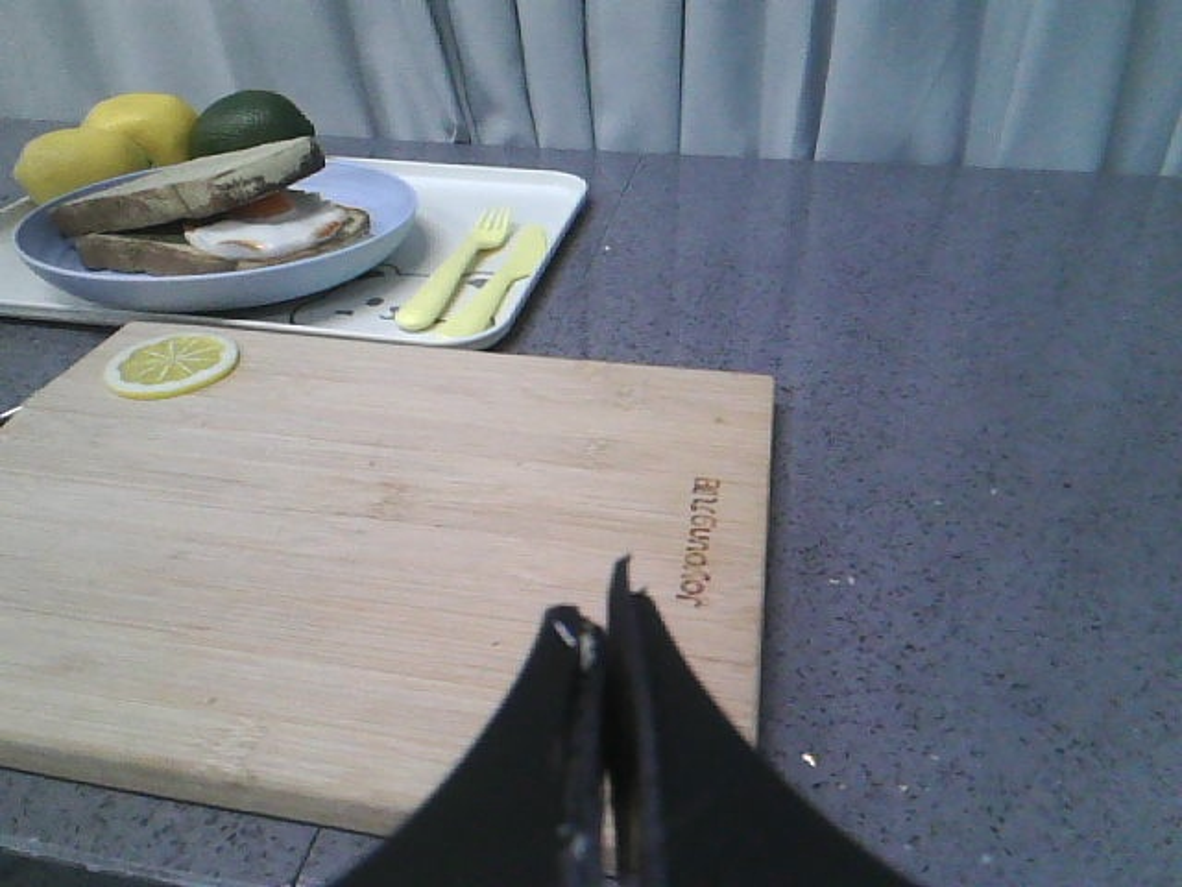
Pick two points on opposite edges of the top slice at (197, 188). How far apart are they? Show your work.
Real size ≈ 15.7 cm
Edges: (58, 225), (324, 155)
Size in the image = √((324 − 58)² + (225 − 155)²) = 275 px
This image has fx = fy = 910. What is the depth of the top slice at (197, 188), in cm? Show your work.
Distance = focal length × real size ÷ size in the image = 910 × 15.7 ÷ 275 = 52.0 cm
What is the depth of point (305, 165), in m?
0.521
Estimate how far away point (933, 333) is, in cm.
48.9
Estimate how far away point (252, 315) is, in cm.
50.8
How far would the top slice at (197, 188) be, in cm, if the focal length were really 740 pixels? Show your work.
Distance = focal length × real size ÷ size in the image = 740 × 15.7 ÷ 275 = 42.2 cm
